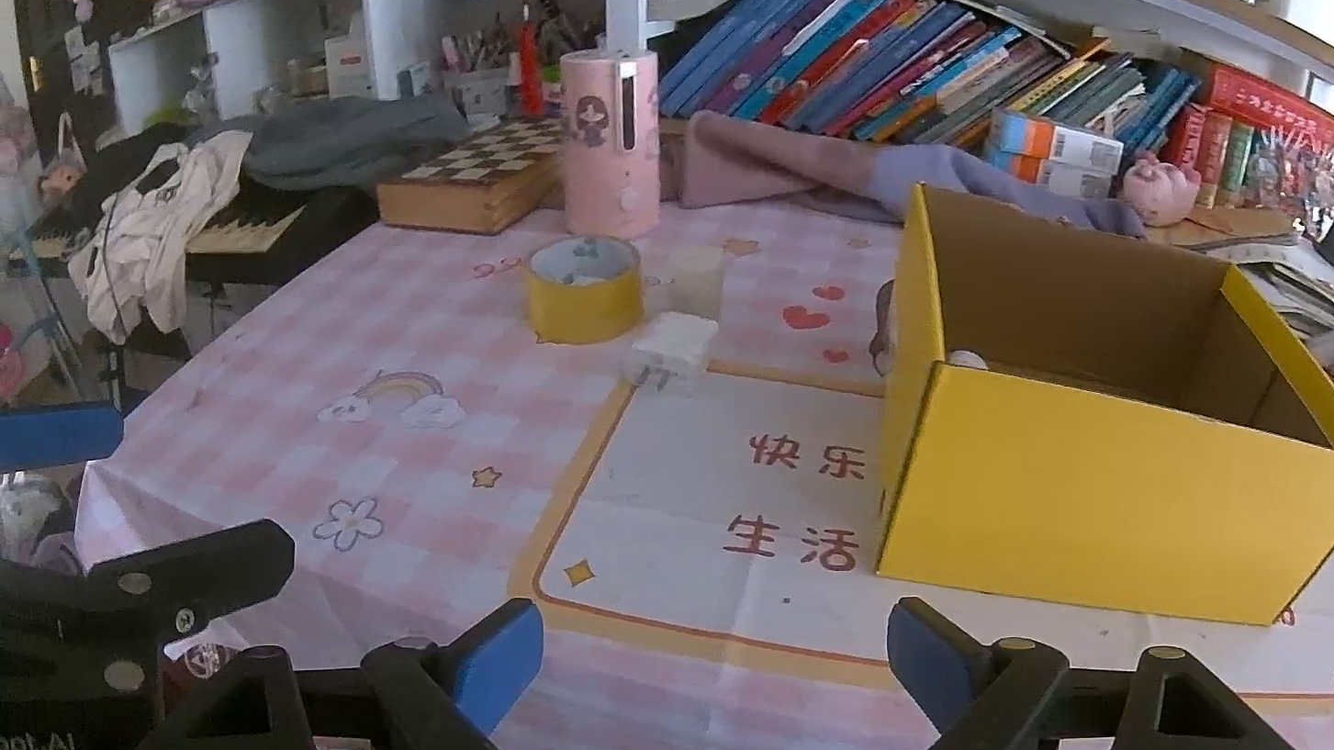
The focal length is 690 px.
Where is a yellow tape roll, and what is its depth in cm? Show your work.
Position in the image: (604, 292)
Opposite edges: (527, 293), (640, 287)
Size in the image = sqrt((640 - 527)^2 + (293 - 287)^2) = 113 px
Real size: about 7.8 cm
Depth = focal length * real size / size in the image = 690 * 7.8 / 113 = 47.6 cm
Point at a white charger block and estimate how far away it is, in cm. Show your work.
Position in the image: (666, 354)
Opposite edges: (632, 341), (707, 362)
Size in the image = sqrt((707 - 632)^2 + (362 - 341)^2) = 78 px
Real size: about 4.7 cm
Depth = focal length * real size / size in the image = 690 * 4.7 / 78 = 41.6 cm
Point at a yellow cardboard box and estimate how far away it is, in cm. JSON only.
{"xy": [1149, 445], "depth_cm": 23.2}
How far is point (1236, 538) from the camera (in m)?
0.249
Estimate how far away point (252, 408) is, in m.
0.397
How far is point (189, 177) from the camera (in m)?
0.631
